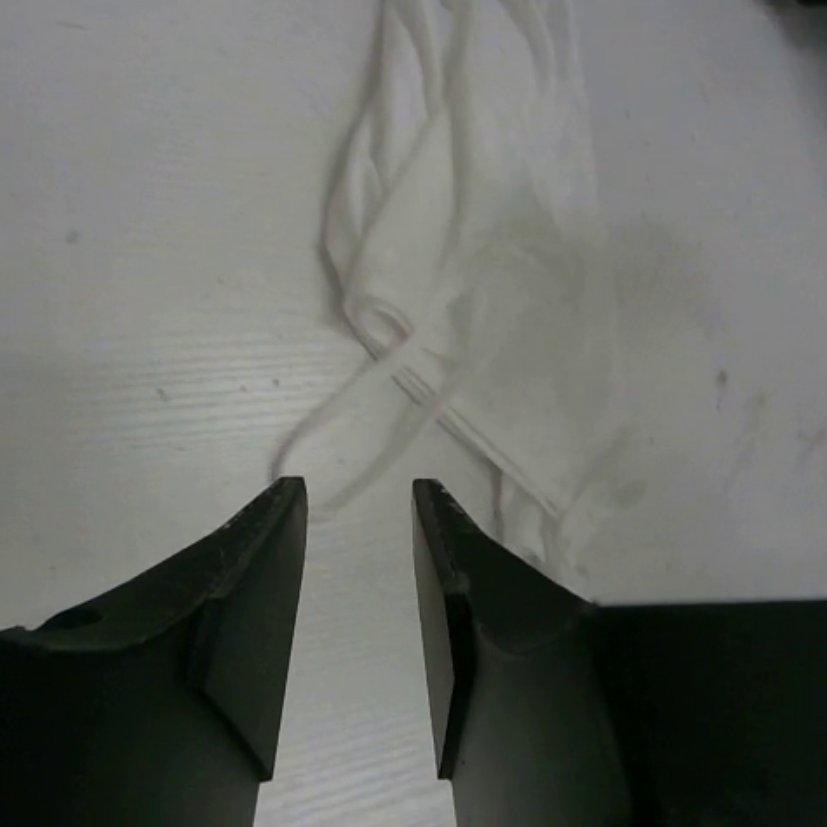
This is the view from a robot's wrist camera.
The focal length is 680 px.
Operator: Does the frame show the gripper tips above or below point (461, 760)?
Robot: above
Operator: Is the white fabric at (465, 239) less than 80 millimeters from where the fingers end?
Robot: no
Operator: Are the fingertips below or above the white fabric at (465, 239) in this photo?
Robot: below
